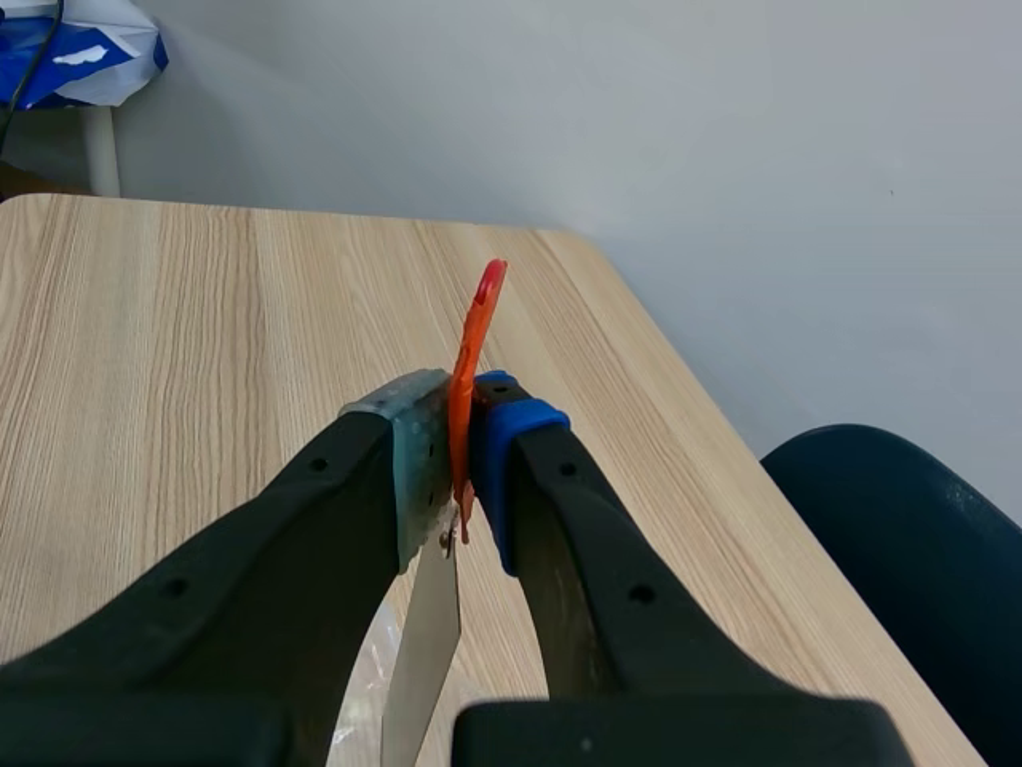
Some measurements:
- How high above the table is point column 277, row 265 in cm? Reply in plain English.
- It's 0.0 centimeters up.
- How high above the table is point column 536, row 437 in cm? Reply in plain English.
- Its height is 27.5 centimeters.
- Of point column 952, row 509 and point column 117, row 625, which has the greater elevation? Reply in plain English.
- Point column 117, row 625 is higher.
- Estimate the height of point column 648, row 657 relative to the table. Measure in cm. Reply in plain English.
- It's 29.4 centimeters up.
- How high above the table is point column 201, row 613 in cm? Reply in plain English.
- Its height is 28.3 centimeters.
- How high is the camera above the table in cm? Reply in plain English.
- It's 34.5 centimeters up.
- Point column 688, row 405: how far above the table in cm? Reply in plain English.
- Its height is 0.0 centimeters.
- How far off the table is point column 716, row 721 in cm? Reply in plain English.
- Its height is 30.4 centimeters.
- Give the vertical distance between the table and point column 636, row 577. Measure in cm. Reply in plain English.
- Its height is 29.0 centimeters.
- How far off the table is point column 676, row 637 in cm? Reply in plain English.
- Its height is 29.4 centimeters.
